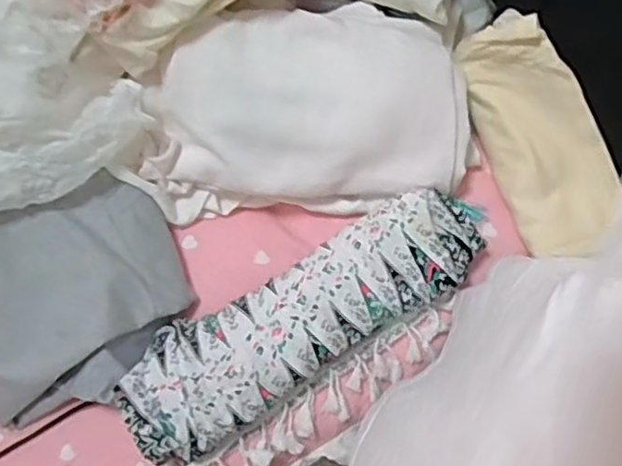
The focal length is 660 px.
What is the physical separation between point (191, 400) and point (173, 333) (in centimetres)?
6.0

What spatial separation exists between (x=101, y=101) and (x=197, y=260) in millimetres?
161

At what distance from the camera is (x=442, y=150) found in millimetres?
572

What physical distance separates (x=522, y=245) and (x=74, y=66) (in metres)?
0.417

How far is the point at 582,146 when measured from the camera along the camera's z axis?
580mm

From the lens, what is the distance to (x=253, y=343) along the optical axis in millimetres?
532

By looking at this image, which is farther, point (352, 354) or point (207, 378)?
point (352, 354)

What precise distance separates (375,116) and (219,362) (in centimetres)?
24.5

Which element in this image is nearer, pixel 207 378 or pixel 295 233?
pixel 207 378

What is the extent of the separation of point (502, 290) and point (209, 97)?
28.8 cm

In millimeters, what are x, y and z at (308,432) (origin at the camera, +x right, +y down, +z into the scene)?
(-2, 174, 572)

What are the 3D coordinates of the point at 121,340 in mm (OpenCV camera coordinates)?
(-156, 89, 545)

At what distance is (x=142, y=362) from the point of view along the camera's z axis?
0.541 metres

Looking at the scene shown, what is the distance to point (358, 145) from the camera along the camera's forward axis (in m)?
0.565

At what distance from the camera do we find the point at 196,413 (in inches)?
20.39

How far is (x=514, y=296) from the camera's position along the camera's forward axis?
433 mm

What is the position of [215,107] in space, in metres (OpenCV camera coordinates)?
(-0.081, -0.107, 0.564)

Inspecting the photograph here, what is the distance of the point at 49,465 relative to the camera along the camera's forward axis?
0.569 meters

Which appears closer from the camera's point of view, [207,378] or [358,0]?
[207,378]

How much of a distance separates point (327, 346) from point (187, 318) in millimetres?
125

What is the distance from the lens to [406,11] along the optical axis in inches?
22.94
